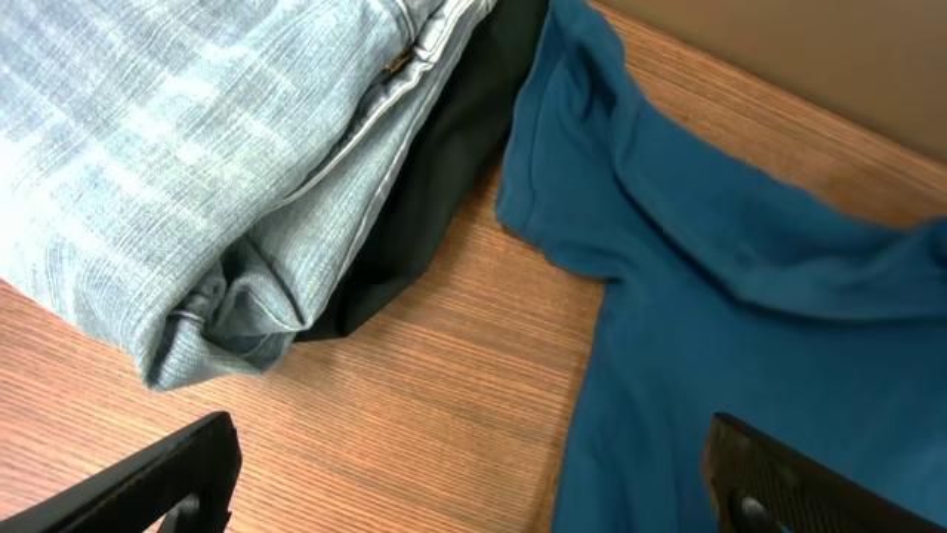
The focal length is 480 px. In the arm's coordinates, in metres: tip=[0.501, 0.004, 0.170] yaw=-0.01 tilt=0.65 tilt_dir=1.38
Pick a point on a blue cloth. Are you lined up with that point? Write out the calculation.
Blue cloth: at (774, 311)
Spot straight below the gripper: (428, 383)
Error right in the picture: about 0.212 m
Error up in the picture: about 0.044 m
Picture right, in the arm's axes = (cos(yaw), sin(yaw)) = (cos(-0.01), sin(-0.01)) = (1.000, -0.010)
Picture up, in the arm's axes = (-sin(yaw), cos(yaw)) = (0.010, 1.000)
Move = error right * picture right + error up * picture up = 0.212 * (1.000, -0.010) + 0.044 * (0.010, 1.000) = (0.212, 0.042) m
Target = tip + move = (0.501, 0.004) + (0.212, 0.042) = (0.713, 0.046) m
Length of the move = sqrt(0.212^2 + 0.042^2) = 0.216 m
Lined up (within 0.02 m)? 0.216 >= 0.02, so no
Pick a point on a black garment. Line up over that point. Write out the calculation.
Black garment: at (459, 141)
Spot straight below the gripper: (428, 383)
Error right in the picture: about 0.012 m
Error up in the picture: about 0.127 m
Picture right, in the arm's axes = (cos(yaw), sin(yaw)) = (cos(-0.01), sin(-0.01)) = (1.000, -0.010)
Picture up, in the arm's axes = (-sin(yaw), cos(yaw)) = (0.010, 1.000)
Move = error right * picture right + error up * picture up = 0.012 * (1.000, -0.010) + 0.127 * (0.010, 1.000) = (0.013, 0.127) m
Target = tip + move = (0.501, 0.004) + (0.013, 0.127) = (0.514, 0.131) m
Length of the move = sqrt(0.013^2 + 0.127^2) = 0.128 m
Lined up before moving (within 0.02 m)? 0.128 >= 0.02, so no
